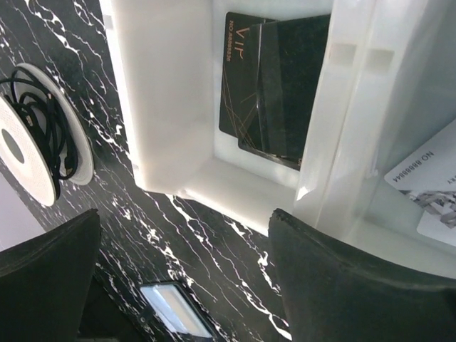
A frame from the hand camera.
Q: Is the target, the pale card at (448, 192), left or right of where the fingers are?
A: right
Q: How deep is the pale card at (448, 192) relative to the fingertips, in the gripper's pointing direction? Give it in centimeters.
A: 1.0cm
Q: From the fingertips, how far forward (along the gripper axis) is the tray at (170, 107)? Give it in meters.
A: 0.082m
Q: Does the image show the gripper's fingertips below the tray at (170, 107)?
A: yes
